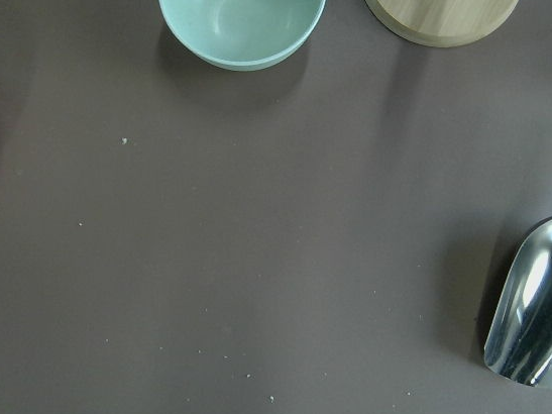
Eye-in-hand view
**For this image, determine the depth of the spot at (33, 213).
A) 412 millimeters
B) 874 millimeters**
A) 412 millimeters

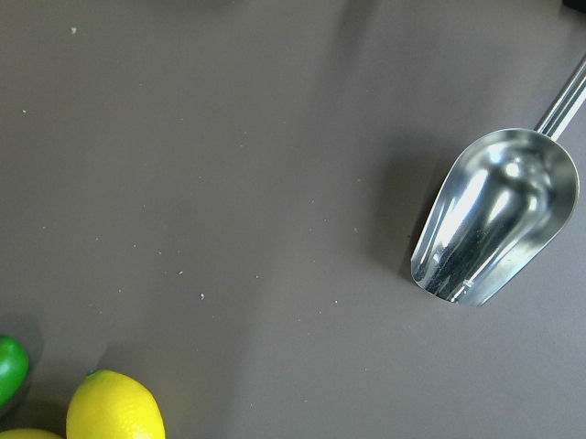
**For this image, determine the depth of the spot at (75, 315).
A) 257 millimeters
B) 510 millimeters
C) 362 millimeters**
C) 362 millimeters

